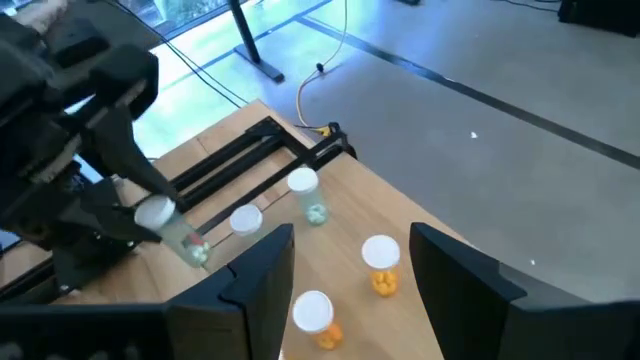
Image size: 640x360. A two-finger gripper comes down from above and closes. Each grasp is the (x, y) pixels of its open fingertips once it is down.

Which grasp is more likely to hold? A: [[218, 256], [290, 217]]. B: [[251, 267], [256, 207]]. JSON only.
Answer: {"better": "B", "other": "blocked"}

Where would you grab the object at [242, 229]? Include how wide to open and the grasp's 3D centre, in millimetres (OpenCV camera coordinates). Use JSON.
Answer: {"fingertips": [[233, 251], [279, 219]], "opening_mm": 49, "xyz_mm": [-63, 50, 294]}

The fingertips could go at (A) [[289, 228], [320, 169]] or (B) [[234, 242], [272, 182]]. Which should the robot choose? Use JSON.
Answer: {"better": "A", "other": "misses"}

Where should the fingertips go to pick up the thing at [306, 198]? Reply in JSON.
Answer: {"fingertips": [[279, 204], [340, 192]]}

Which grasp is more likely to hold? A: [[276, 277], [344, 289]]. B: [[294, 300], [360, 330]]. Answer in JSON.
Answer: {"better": "B", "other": "slips"}

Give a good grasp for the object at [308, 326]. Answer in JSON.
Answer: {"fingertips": [[293, 346], [347, 304]]}

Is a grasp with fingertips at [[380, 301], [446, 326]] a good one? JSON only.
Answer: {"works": false, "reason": "finger_hits_object"}

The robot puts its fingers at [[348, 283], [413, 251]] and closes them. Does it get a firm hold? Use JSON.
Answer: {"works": true}

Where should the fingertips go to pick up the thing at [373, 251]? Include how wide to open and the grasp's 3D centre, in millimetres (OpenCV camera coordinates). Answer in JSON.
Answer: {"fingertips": [[351, 272], [414, 267]], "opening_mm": 48, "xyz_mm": [44, 70, 252]}

